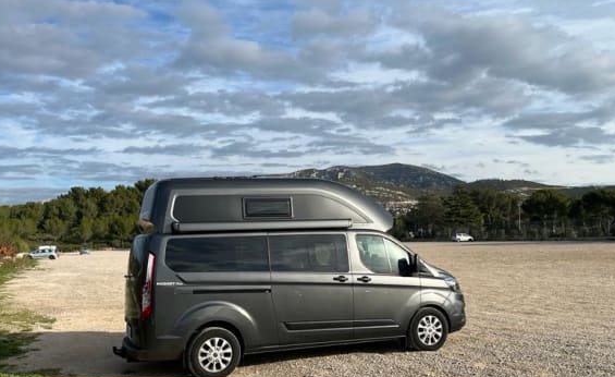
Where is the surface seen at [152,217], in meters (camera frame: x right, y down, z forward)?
(-1.90, 0.36, 8.51)

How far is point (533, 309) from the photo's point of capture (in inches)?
540

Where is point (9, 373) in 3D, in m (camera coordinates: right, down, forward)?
(-3.79, 2.35, 8.83)

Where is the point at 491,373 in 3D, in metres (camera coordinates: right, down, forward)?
(2.12, 2.12, 7.73)

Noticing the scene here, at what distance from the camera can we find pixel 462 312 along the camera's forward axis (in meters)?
9.62

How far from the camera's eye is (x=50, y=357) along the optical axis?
1007 centimetres

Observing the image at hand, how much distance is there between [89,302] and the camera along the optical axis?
18755 millimetres

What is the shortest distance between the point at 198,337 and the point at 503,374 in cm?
356

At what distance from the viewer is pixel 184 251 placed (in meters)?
8.25

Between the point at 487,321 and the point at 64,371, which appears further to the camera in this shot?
the point at 487,321

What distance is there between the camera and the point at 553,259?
34205 millimetres

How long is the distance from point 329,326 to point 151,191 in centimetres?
291

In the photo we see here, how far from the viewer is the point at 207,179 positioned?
8.84 m

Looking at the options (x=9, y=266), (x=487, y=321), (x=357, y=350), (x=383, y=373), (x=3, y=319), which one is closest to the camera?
(x=383, y=373)

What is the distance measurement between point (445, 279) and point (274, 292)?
8.57 ft

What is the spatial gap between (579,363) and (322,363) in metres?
3.17

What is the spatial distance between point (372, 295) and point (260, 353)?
1.64 m

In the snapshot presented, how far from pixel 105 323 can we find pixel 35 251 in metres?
56.2

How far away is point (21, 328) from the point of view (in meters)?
13.4

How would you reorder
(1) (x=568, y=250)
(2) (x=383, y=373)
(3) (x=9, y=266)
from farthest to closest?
(1) (x=568, y=250)
(3) (x=9, y=266)
(2) (x=383, y=373)

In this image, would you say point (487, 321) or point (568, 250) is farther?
point (568, 250)

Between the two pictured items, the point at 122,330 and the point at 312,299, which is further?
the point at 122,330

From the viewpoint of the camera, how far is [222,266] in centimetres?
836
